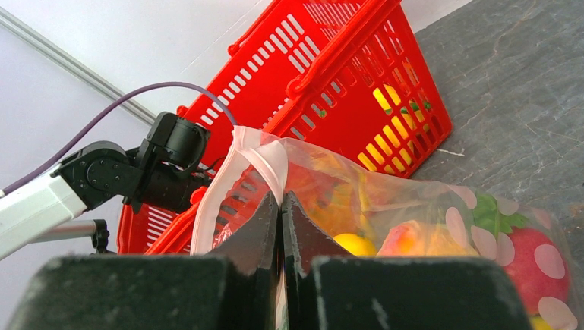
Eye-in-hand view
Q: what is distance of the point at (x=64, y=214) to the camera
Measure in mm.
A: Approximately 353 mm.
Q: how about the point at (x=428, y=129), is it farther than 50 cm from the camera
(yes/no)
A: No.
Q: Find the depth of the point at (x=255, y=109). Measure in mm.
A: Approximately 606 mm.
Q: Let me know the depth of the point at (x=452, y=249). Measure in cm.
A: Approximately 22.2 cm.
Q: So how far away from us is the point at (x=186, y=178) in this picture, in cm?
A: Approximately 41.9 cm.
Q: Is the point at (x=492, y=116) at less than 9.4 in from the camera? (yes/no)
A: No.
